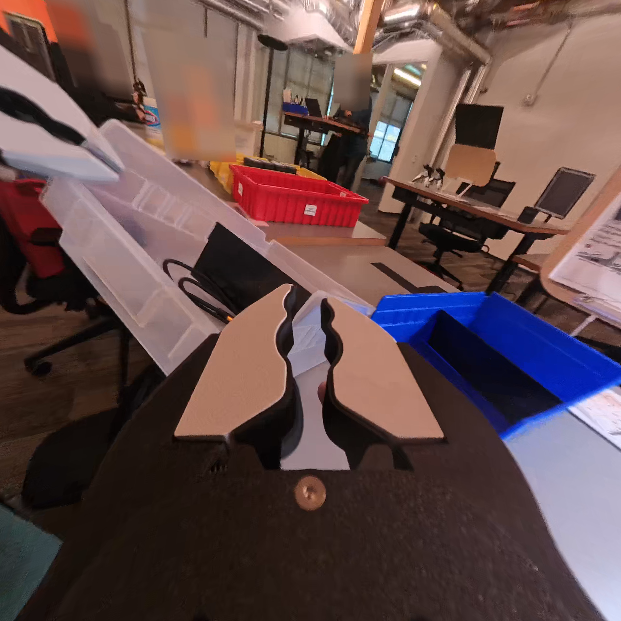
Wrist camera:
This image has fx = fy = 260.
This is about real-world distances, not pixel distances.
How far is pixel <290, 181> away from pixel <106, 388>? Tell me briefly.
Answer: Pixel <290, 181> and pixel <106, 388> sit about 43.6 inches from each other.
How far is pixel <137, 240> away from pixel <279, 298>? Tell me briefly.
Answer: Pixel <137, 240> and pixel <279, 298> sit about 8.2 inches from each other.
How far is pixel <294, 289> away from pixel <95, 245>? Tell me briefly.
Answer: Pixel <294, 289> and pixel <95, 245> sit about 5.3 inches from each other.
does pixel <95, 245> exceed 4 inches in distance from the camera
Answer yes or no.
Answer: Yes.
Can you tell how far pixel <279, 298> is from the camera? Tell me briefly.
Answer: Looking through the camera, pixel <279, 298> is about 4.6 inches away.
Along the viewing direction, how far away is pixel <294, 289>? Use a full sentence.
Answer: From the viewpoint of this photo, pixel <294, 289> is 5.1 inches away.
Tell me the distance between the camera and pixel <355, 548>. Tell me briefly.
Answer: The picture puts pixel <355, 548> at a depth of 1.7 inches.
